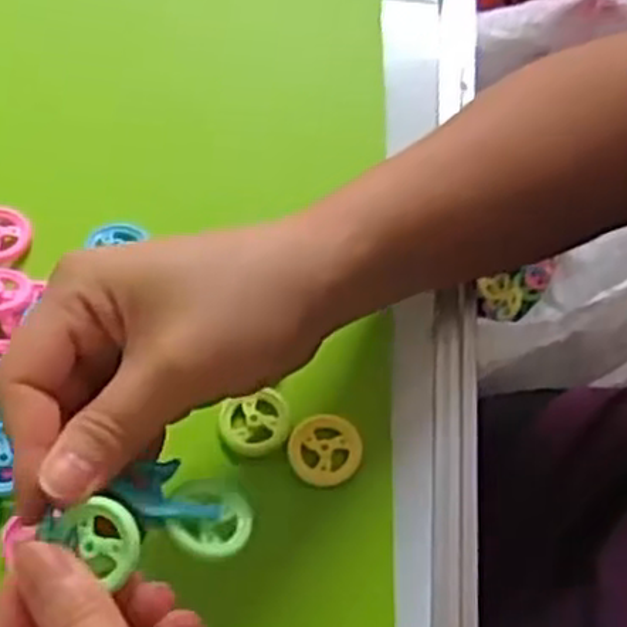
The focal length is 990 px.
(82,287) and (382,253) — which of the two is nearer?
(82,287)

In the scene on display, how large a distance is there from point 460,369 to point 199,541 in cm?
16.2

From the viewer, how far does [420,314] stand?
0.433 meters

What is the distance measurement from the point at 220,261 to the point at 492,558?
0.760ft

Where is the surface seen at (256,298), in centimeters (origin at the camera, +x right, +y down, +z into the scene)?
(-1.9, -0.5, 32.7)

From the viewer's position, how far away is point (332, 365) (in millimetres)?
414

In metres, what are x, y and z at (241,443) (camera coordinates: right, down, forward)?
(-0.029, 0.053, 0.400)

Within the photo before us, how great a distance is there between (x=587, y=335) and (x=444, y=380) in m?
0.198

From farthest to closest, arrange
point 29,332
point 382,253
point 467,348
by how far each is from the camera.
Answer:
point 467,348, point 382,253, point 29,332

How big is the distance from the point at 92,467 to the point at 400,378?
0.162 m

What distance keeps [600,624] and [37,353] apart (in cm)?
27.8

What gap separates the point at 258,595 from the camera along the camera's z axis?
14.88 inches

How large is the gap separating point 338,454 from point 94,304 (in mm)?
128

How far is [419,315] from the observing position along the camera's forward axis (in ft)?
1.418

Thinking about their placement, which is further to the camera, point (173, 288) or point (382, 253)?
point (382, 253)

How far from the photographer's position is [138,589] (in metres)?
0.300

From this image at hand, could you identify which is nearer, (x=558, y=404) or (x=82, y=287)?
(x=82, y=287)

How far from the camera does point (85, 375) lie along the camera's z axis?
1.101 ft

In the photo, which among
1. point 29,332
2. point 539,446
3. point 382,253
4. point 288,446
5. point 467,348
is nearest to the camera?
point 29,332

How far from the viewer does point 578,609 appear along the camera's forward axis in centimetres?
44.6

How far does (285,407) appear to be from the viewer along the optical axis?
40.5 centimetres

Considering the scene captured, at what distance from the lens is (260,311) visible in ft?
1.074

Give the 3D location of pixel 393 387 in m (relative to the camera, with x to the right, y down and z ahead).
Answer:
(0.035, 0.032, 0.423)
